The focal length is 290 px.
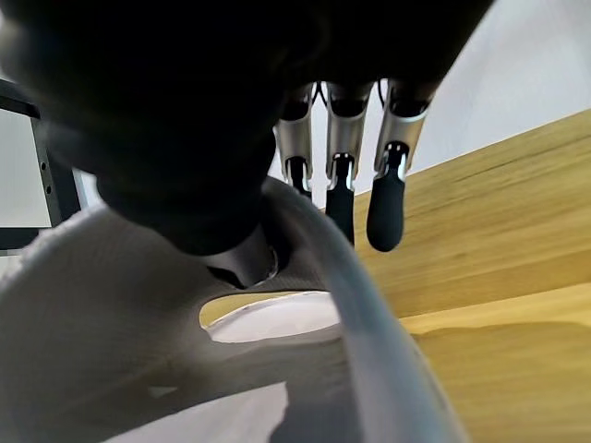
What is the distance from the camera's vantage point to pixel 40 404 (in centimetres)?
10.9

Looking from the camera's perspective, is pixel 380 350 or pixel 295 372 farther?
pixel 295 372

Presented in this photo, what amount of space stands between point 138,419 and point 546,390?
155 millimetres

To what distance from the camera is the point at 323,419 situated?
11.2 centimetres

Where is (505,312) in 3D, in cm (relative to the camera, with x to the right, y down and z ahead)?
(10.0, 3.4, 13.0)

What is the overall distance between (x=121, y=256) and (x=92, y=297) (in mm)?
22

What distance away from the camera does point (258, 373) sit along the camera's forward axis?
0.132 m

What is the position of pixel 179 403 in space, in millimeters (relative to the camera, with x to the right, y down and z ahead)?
(-42, 70, 121)

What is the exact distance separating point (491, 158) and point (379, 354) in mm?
119

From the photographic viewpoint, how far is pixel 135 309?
0.109 metres

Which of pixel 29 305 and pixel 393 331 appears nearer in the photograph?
pixel 393 331

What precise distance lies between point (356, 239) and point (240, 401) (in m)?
0.098

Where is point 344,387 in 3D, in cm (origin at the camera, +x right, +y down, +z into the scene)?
(2.8, 6.8, 13.0)

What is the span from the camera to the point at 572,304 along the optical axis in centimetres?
12.0

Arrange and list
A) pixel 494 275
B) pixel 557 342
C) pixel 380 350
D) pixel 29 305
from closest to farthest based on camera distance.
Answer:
pixel 380 350 < pixel 29 305 < pixel 557 342 < pixel 494 275

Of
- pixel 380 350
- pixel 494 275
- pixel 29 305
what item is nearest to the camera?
pixel 380 350

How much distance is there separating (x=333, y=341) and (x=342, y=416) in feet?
0.114

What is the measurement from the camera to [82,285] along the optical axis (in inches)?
3.77

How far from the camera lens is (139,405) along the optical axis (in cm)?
12.1

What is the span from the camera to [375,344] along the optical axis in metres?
0.063

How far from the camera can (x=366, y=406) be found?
0.062 m

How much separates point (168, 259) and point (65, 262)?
3.0 cm

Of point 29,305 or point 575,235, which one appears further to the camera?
point 575,235
